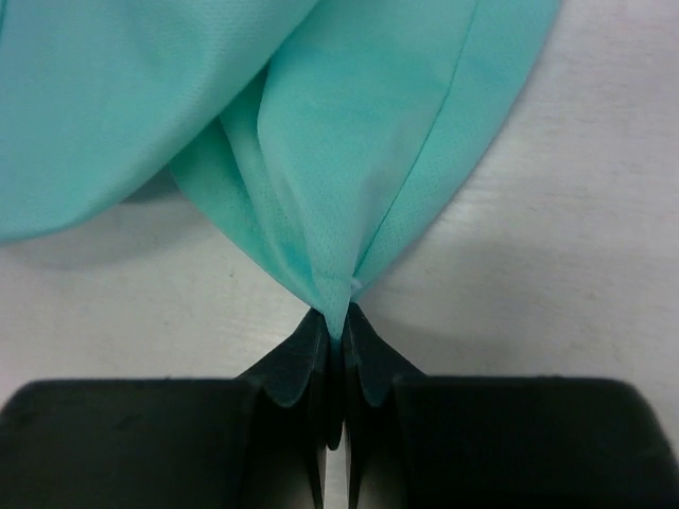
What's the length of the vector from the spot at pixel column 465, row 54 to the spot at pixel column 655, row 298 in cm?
9.9 centimeters.
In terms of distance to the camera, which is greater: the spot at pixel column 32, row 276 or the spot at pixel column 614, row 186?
The spot at pixel column 32, row 276.
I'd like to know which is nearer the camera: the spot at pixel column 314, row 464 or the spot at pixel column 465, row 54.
The spot at pixel column 314, row 464.
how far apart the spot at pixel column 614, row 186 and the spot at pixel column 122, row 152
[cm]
15.8 centimeters.
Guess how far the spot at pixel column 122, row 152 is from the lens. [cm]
13.2 centimeters.
